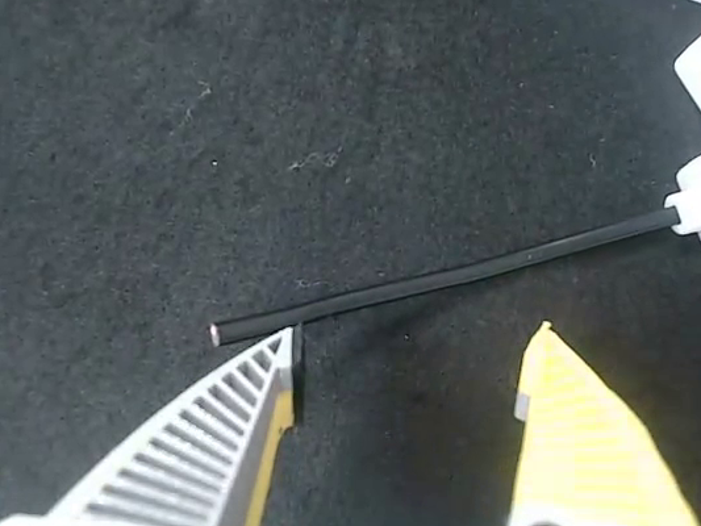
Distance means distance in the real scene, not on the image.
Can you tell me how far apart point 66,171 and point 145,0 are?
59 mm

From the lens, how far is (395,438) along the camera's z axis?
159 millimetres

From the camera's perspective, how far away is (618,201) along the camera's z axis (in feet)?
0.568

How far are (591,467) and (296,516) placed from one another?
8.8 cm

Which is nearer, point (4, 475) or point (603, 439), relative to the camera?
point (603, 439)

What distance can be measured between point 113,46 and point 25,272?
0.238ft

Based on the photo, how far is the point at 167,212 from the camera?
0.170 m

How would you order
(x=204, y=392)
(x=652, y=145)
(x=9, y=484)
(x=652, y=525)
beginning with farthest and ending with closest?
(x=652, y=145) > (x=9, y=484) > (x=204, y=392) > (x=652, y=525)

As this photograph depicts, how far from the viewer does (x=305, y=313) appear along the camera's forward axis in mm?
153

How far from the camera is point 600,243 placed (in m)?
0.170

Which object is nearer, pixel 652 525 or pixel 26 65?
pixel 652 525

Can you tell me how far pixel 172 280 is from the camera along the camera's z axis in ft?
0.545

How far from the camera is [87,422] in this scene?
15.8cm

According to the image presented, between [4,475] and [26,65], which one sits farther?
[26,65]

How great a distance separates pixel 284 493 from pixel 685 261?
12.6 centimetres

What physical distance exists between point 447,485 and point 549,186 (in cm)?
8.7

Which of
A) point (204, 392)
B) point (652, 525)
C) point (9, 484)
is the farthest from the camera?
point (9, 484)

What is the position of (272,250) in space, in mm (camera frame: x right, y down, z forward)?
(-22, -4, 168)

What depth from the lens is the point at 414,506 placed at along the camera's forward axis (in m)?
0.156

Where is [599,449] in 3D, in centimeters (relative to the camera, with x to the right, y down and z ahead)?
(3.9, 2.9, 9.6)

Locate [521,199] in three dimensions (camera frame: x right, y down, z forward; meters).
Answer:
(0.049, -0.018, 0.173)

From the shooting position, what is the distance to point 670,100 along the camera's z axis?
179 mm

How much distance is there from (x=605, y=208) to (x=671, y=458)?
6.8 centimetres
